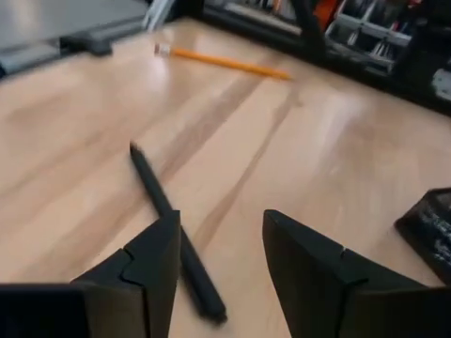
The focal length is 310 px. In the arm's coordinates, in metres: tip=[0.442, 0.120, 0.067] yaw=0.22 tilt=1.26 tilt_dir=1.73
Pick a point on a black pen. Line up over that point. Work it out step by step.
Black pen: pixel (203, 292)
Where the gripper would land: (185, 313)
Offset right in the picture ≈ 0.008 m
Offset up in the picture ≈ 0.009 m
Picture right, in the arm's axes = (cos(yaw), sin(yaw)) = (cos(0.22), sin(0.22)) = (0.976, 0.218)
Picture up, in the arm's axes = (-sin(yaw), cos(yaw)) = (-0.218, 0.976)
Move = offset right × picture right + offset up × picture up = 0.008 × (0.976, 0.218) + 0.009 × (-0.218, 0.976) = (0.006, 0.011) m
New position = tip + move = (0.442, 0.120) + (0.006, 0.011) = (0.448, 0.131) m
Length of the move = √(0.006² + 0.011²) = 0.013 m
Lined up before moving (within 0.02 m)? 0.013 < 0.02, so yes
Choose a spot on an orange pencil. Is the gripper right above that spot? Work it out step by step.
Orange pencil: pixel (163, 50)
Where the gripper would land: (185, 313)
Offset right in the picture ≈ -0.039 m
Offset up in the picture ≈ 0.328 m
Picture right, in the arm's axes = (cos(yaw), sin(yaw)) = (cos(0.22), sin(0.22)) = (0.976, 0.218)
Picture up, in the arm's axes = (-sin(yaw), cos(yaw)) = (-0.218, 0.976)
Move = offset right × picture right + offset up × picture up = -0.039 × (0.976, 0.218) + 0.328 × (-0.218, 0.976) = (-0.110, 0.312) m
New position = tip + move = (0.442, 0.120) + (-0.110, 0.312) = (0.332, 0.432) m
Length of the move = √((-0.110)² + 0.312²) = 0.331 m
Lined up (within 0.02 m)? 0.331 ≥ 0.02, so no
